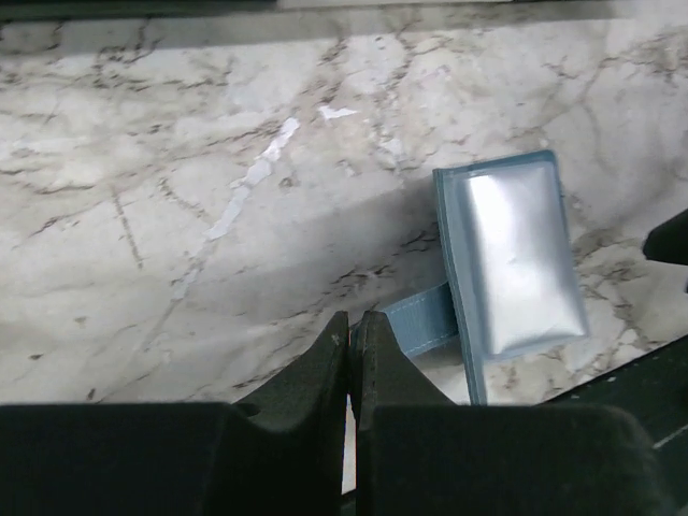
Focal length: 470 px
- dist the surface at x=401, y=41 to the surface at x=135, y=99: 4.9 inches.
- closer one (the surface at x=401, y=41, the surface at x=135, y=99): The surface at x=135, y=99.
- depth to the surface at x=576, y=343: 11.0 inches.
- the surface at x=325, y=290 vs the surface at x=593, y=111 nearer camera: The surface at x=325, y=290.
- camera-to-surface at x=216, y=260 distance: 7.7 inches.
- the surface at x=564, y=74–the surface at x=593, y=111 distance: 1.2 inches.
